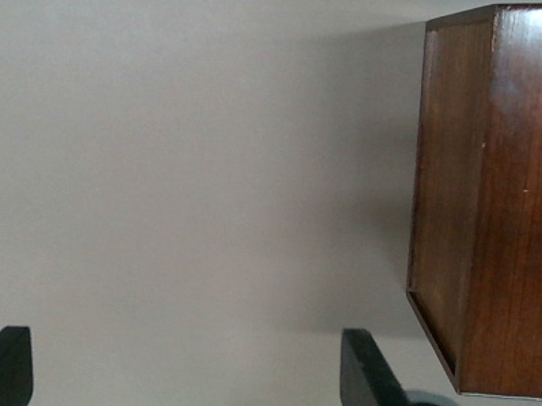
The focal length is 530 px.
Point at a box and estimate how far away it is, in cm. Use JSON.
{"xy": [539, 208], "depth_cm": 43.7}
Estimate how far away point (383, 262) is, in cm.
68.0
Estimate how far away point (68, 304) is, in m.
0.746
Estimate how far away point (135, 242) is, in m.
0.716
